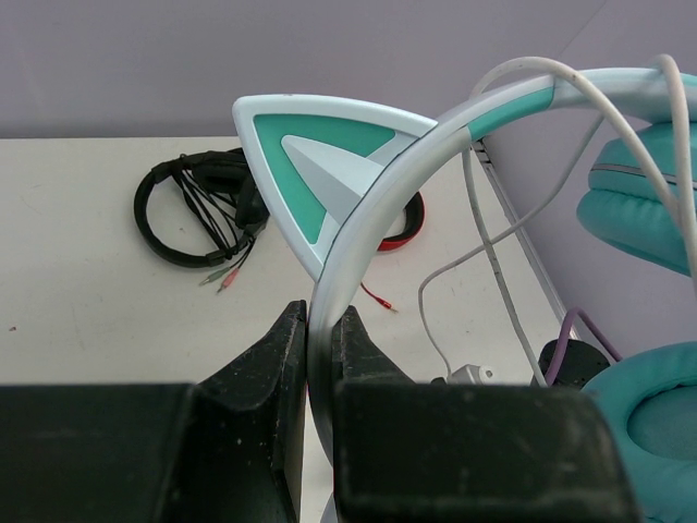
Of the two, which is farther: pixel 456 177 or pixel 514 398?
pixel 456 177

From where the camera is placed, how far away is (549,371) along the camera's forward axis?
1.195 feet

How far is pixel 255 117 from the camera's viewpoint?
0.115 meters

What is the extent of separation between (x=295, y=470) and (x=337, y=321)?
0.134 ft

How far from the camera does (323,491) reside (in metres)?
0.515

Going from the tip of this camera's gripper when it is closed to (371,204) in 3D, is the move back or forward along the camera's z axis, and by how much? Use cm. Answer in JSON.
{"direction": "back", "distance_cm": 3.5}

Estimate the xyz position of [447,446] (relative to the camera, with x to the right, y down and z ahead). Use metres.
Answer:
(0.008, 0.013, 0.031)

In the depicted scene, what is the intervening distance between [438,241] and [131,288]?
0.488 m

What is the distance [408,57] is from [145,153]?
43.3 cm

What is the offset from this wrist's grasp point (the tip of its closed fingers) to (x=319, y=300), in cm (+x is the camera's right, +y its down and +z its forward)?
(0.0, -0.7, -2.9)

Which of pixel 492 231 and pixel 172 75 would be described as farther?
pixel 492 231

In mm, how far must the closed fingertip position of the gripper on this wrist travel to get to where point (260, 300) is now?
463

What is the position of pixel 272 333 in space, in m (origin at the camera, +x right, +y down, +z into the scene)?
(-0.017, 0.018, 0.110)

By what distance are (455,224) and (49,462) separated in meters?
0.784

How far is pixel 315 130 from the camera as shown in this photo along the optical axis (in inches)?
4.53

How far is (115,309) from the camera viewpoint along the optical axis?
0.534 meters

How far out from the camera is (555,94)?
0.353 ft

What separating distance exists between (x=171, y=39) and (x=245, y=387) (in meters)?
0.582

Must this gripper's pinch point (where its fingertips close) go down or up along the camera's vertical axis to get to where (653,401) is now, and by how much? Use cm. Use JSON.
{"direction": "down", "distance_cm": 3.3}

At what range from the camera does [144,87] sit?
0.586 m

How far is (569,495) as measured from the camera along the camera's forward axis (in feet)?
0.093

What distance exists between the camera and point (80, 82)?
551mm

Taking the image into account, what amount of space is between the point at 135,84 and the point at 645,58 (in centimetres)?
74.6

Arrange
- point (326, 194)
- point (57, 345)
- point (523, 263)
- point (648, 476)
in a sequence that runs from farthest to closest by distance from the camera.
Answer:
point (523, 263) → point (57, 345) → point (648, 476) → point (326, 194)

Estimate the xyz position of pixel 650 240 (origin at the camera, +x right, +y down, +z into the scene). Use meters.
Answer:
(0.088, -0.007, 0.120)

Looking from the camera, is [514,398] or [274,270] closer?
[514,398]

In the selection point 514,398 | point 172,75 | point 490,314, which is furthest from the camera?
point 490,314
